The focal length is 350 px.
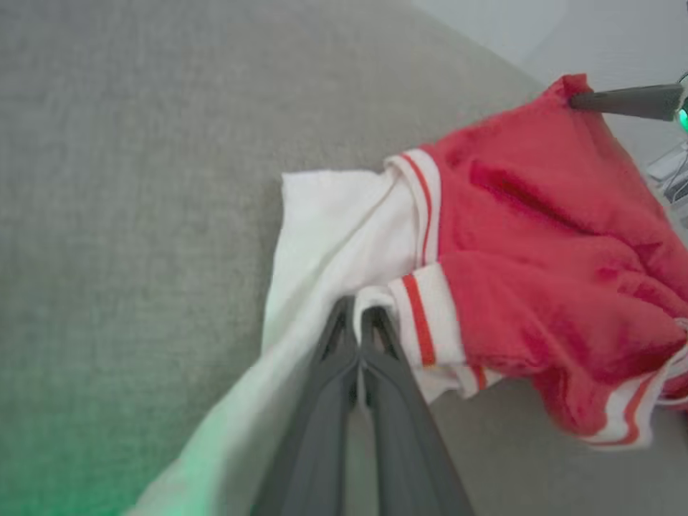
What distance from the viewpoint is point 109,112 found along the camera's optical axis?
10.5cm

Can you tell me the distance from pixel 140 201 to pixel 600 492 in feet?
0.669

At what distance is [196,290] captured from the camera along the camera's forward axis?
9.5 cm

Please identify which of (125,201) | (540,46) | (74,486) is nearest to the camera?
(74,486)

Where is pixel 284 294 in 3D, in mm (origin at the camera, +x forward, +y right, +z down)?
(102, -17, 11)

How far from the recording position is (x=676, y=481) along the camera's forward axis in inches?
6.68

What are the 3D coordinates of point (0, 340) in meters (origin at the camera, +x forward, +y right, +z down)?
(0.074, -0.072, 0.017)

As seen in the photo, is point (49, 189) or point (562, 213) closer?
point (49, 189)

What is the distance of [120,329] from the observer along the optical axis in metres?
0.085

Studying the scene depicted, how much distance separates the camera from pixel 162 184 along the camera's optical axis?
102 millimetres

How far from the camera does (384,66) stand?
0.190 meters

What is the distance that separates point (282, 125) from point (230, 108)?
0.75 inches

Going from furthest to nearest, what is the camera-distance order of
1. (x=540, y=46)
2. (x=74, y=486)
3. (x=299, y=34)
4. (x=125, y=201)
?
(x=540, y=46) > (x=299, y=34) > (x=125, y=201) > (x=74, y=486)

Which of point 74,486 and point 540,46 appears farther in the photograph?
point 540,46

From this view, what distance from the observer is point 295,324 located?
0.311 feet

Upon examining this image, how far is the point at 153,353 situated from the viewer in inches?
3.38

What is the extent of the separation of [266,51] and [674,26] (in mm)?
975

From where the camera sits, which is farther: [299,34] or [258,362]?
[299,34]

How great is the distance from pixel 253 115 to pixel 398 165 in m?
0.057

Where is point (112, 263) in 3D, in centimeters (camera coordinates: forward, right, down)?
(8.9, -5.7, 0.1)

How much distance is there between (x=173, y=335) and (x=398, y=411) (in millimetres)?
58

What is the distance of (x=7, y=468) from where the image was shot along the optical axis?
68mm

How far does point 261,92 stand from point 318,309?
0.091m
